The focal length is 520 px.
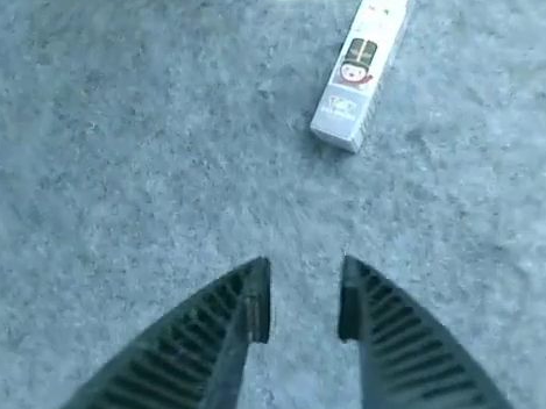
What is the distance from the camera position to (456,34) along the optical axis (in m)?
0.181

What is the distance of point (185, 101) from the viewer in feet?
0.691

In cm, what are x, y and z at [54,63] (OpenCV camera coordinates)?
(-9.6, -6.2, 23.4)

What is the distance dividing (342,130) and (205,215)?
6.2cm

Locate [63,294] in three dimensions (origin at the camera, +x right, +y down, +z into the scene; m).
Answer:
(-0.081, 0.035, 0.212)

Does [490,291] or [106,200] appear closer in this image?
[490,291]

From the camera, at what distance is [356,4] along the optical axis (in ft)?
0.640

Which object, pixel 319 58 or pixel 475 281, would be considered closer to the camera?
pixel 475 281

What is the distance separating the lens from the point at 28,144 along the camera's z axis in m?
0.230

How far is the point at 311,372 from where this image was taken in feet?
0.582

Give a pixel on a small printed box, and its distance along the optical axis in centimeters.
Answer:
(360, 65), 17.6 centimeters

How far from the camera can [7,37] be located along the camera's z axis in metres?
0.245

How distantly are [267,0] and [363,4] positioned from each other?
1.78 inches

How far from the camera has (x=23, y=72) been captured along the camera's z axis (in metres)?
0.238

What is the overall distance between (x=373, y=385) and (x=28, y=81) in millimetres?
211

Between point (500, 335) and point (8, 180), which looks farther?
point (8, 180)

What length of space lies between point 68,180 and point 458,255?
155 millimetres

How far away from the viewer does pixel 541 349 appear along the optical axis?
0.157 metres
